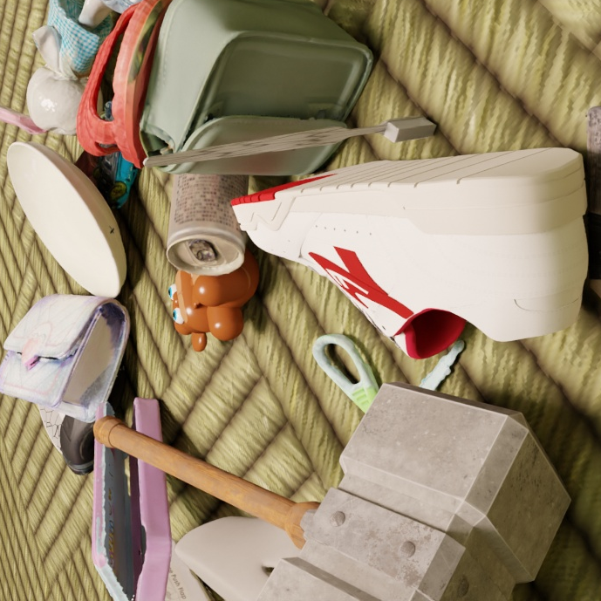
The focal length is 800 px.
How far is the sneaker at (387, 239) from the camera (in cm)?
44.6
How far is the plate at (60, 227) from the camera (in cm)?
80.8
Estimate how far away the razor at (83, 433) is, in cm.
86.0
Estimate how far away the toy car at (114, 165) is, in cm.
76.0
